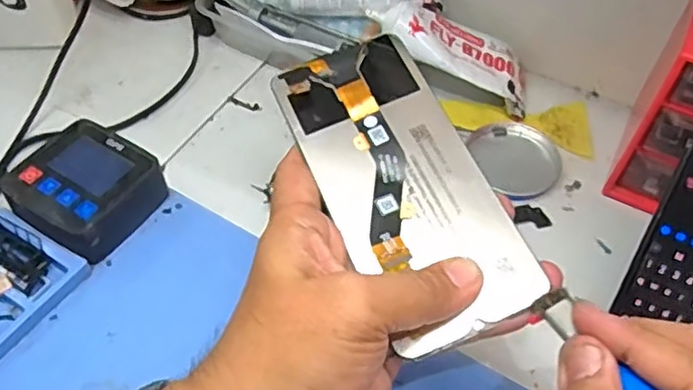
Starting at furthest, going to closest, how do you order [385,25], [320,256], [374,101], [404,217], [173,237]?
1. [385,25]
2. [173,237]
3. [374,101]
4. [404,217]
5. [320,256]

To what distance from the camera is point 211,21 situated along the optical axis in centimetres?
49.3

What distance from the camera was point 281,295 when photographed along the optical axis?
0.23 meters

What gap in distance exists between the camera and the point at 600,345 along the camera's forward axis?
0.22m

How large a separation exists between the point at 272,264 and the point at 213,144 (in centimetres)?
22.2

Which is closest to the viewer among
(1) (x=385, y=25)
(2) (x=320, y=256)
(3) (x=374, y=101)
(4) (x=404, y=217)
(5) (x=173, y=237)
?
(2) (x=320, y=256)

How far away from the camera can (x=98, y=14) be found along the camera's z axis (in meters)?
0.52

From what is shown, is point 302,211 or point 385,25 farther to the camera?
point 385,25

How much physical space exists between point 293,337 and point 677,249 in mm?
222

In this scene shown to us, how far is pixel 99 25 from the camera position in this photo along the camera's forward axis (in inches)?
20.25

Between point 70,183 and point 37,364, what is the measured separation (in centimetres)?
10.1

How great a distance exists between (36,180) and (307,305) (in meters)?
0.22

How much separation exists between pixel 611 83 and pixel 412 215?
275 mm

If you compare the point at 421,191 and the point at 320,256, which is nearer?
the point at 320,256

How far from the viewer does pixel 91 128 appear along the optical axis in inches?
15.60

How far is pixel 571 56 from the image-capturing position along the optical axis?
1.593 feet

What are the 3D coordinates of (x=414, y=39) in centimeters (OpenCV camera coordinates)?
(4.6, -10.6, 43.9)

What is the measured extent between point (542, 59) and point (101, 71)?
0.34 metres

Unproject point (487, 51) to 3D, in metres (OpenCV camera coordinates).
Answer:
(0.104, -0.106, 0.473)

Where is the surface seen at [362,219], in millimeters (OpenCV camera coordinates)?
(7, 11, 286)

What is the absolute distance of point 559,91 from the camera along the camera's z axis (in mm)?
497

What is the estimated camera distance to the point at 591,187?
434mm

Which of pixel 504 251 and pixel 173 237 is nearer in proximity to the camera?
pixel 504 251
